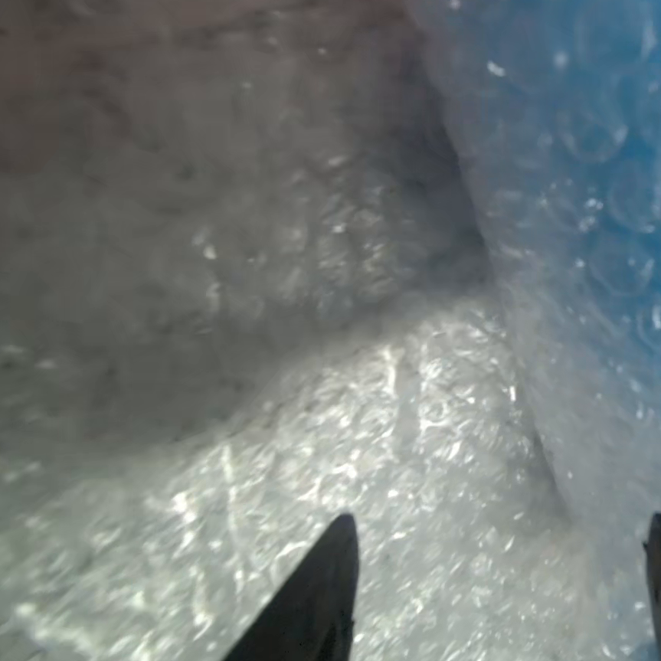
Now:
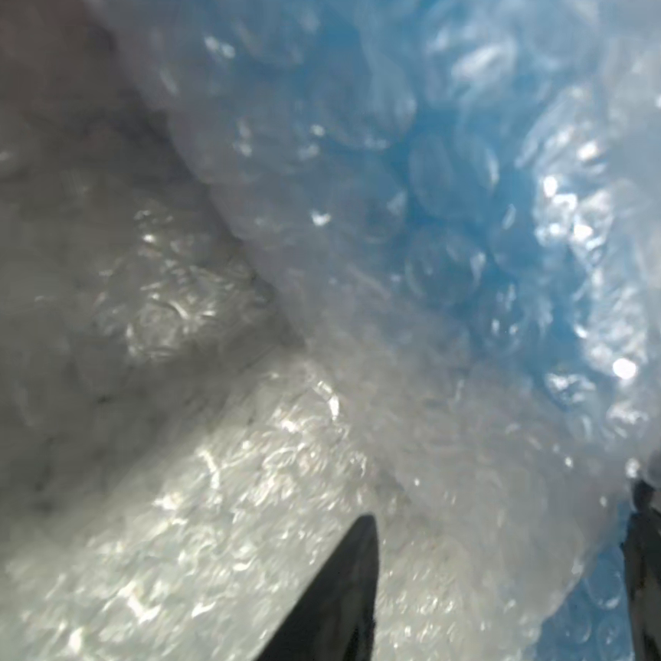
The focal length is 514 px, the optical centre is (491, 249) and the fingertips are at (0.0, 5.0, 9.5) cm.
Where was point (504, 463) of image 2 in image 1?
out of view
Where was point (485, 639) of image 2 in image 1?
[609, 626]
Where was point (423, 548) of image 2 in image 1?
[555, 538]
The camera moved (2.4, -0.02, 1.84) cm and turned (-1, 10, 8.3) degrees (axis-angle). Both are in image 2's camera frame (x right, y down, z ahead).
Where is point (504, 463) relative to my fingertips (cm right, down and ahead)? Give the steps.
In image 1: out of view, so can't triangulate
Estimated depth ≈ 10.0 cm
Right of the camera ≈ 0.3 cm
Down from the camera ≈ 3.9 cm
Offset = (right, down, depth) − fingertips = (0.3, 3.9, 10.0) − (0.0, 5.0, 9.5) = (0.3, -1.1, 0.5) cm
Is that point where the fingertips would close? maybe
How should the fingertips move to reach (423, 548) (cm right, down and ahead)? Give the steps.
In image 1: (555, 538)
Lens distortion: small
With the camera's turn undone = (555, 538) rotated by (1, -10, -8.3) degrees = (505, 517)
Parallax in x = 505 − 423 = 82 px
Pixels from centre = 505 − 491 = 14 px
Depth = (focal length × move right − pixels from centre × move ahead) / parallax = (514 × 2.4 − 14 × 1.84) / 82 = (1233.6 − 25.76) / 82 = 1207.84 / 82 = 14.7 cm
Right of the camera ≈ -2.0 cm
Down from the camera ≈ 8.1 cm
Offset = (right, down, depth) − fingertips = (-2.0, 8.1, 14.7) − (0.0, 5.0, 9.5) = (-2.0, 3.1, 5.2) cm
Is that point where the fingertips would close? no
